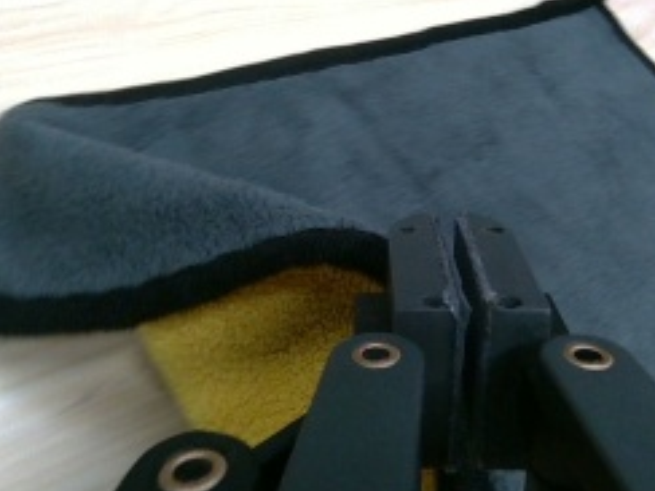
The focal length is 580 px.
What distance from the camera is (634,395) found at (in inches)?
2.41

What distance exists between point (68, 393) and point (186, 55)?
0.131 metres

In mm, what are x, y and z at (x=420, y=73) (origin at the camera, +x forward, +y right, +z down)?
(251, 41, -76)

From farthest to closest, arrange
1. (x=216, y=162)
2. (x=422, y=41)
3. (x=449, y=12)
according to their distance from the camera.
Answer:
(x=449, y=12), (x=422, y=41), (x=216, y=162)

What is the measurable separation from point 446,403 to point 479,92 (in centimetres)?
20.3

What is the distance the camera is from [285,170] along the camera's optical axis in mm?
201

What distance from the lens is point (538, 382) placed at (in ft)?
0.231

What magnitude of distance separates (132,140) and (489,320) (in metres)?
0.151

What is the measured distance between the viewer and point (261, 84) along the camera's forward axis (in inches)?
8.70

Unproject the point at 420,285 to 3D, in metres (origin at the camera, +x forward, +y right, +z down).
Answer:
(0.084, 0.014, 0.006)

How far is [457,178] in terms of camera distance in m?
0.221

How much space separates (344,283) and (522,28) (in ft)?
0.658

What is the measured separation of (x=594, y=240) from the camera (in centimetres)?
22.0

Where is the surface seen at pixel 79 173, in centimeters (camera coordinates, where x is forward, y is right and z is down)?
(16.0, -6.5, -1.9)

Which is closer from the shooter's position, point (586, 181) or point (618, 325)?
point (618, 325)

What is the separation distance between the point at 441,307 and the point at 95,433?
10.5 centimetres

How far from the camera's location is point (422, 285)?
8.4cm

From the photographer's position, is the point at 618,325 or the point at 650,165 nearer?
the point at 618,325

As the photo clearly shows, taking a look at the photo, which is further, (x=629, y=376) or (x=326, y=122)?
(x=326, y=122)

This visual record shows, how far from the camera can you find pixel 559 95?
269mm

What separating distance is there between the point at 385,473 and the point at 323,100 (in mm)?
187

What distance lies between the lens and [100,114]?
7.77 inches

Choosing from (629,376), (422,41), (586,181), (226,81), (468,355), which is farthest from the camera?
(422,41)
